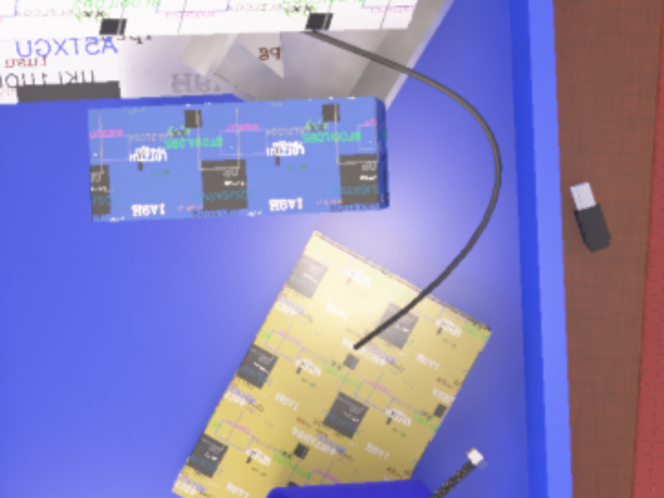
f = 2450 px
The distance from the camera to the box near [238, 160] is 1.36 meters.
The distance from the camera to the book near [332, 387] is 1.52 meters.
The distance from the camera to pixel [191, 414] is 1.56 meters.
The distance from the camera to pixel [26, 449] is 1.56 meters.
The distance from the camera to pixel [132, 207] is 1.36 meters.
